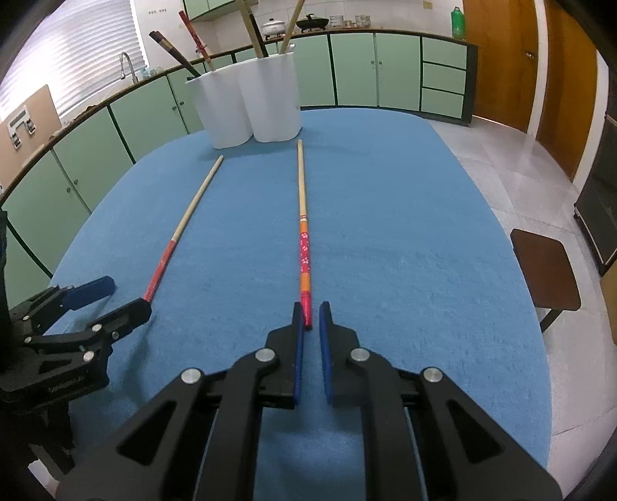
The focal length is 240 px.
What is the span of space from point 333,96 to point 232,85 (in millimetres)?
1918

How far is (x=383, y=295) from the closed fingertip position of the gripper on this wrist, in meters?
0.045

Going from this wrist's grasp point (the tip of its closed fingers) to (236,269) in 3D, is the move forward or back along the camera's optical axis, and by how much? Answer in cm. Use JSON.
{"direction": "forward", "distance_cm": 3.5}

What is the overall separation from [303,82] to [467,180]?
208.0 cm

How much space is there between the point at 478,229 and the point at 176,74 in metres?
1.910

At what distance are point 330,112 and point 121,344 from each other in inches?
17.03

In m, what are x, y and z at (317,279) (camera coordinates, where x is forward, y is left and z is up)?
(0.150, -0.005, -0.017)

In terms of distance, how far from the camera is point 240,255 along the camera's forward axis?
172 millimetres

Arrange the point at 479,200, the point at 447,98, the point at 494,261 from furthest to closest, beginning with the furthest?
the point at 447,98 > the point at 479,200 > the point at 494,261

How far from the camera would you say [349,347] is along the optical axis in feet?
0.286

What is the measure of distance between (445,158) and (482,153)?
4.962 ft

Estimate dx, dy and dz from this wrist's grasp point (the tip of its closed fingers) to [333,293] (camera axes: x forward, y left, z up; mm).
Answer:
(13, -14, 12)

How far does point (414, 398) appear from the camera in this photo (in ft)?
0.201

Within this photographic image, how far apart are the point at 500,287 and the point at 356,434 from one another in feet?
0.431

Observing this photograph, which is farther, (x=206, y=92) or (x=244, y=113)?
(x=244, y=113)

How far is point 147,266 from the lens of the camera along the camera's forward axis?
0.592ft

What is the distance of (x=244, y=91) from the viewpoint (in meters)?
0.244

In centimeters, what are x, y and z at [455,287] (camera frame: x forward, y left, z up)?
(13.0, -9.4, -2.3)

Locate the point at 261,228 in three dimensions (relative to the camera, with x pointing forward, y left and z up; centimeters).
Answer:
(18.8, 3.9, 1.9)

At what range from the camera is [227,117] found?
0.909ft

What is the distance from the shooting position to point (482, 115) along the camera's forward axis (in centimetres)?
167.4

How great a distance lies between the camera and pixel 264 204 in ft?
0.684

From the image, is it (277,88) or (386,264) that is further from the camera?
(277,88)

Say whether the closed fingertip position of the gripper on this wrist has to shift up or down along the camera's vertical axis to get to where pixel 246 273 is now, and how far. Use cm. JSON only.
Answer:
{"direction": "up", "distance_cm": 2.2}

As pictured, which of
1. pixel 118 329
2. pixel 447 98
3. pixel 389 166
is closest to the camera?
pixel 118 329

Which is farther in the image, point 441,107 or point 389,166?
point 441,107

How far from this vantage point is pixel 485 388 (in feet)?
0.282
